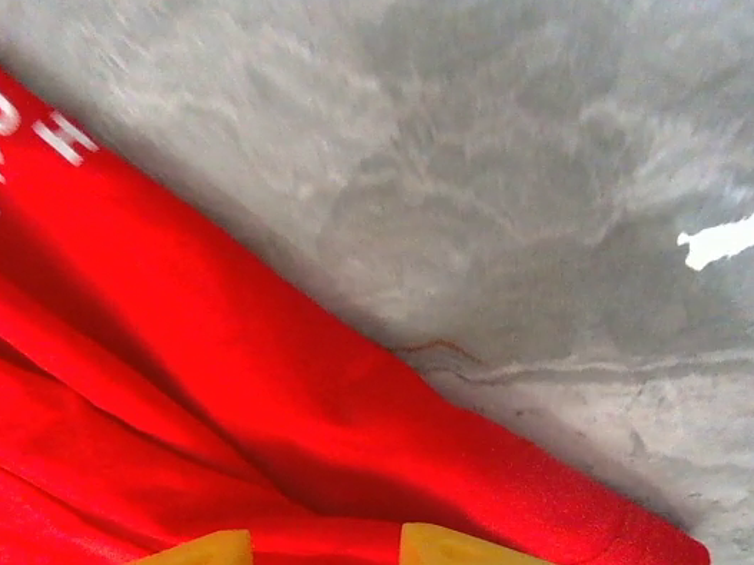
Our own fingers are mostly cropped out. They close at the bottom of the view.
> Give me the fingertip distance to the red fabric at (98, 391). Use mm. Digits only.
62
